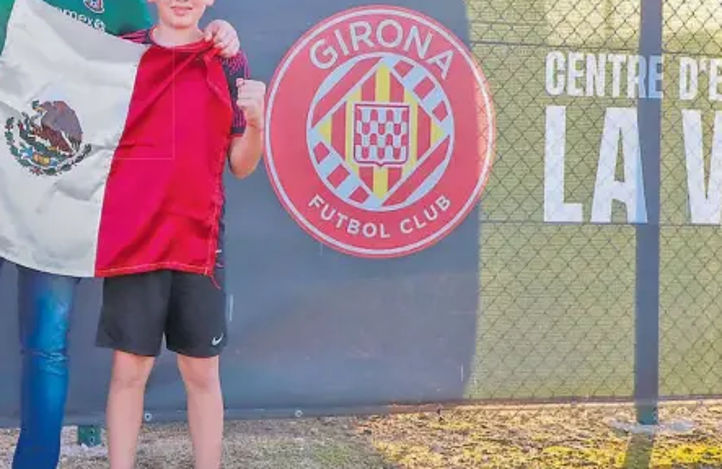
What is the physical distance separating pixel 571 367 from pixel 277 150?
147cm

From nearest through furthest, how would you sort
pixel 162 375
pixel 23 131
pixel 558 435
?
pixel 23 131 → pixel 162 375 → pixel 558 435

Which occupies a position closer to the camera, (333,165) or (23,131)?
(23,131)

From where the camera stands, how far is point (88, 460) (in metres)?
3.96

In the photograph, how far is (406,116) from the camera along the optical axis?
389cm

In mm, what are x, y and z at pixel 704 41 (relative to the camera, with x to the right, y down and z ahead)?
(1389, -780, 4198)

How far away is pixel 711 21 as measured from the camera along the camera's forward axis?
4.20 m

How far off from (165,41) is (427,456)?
200 cm

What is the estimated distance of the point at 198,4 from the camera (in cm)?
308

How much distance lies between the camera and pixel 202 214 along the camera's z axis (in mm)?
3066

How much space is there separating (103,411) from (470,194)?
158 centimetres

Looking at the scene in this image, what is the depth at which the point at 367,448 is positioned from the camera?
4.29 m

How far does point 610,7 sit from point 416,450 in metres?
1.94

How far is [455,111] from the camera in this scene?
396 cm

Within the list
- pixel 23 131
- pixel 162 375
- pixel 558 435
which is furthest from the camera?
pixel 558 435

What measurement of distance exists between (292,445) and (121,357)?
1.40 m

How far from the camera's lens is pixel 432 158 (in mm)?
3940

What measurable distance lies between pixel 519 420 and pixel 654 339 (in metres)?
0.81

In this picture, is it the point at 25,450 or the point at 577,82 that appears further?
the point at 577,82

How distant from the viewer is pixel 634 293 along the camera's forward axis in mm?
4233

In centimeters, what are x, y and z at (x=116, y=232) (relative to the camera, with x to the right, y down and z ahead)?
(-72, -1, 308)

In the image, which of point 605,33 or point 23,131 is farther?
point 605,33

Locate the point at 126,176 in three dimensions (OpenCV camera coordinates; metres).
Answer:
(-0.71, -0.17, 3.14)
